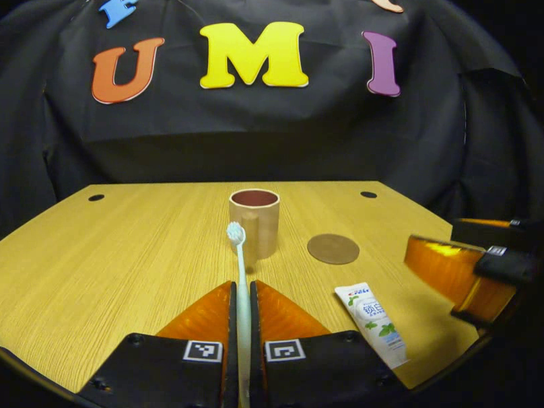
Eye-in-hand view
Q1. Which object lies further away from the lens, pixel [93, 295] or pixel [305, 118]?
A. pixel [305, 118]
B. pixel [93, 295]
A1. A.

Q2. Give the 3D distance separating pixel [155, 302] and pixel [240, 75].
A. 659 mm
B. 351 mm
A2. A.

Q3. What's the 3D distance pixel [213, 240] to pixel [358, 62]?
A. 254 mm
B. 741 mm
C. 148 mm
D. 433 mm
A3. B.

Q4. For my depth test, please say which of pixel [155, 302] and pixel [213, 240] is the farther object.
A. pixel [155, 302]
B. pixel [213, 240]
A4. B.

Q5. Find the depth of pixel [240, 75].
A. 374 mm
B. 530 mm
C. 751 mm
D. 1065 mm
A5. B.

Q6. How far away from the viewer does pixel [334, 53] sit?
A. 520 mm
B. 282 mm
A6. A.

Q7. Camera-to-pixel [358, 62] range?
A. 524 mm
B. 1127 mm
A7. A.

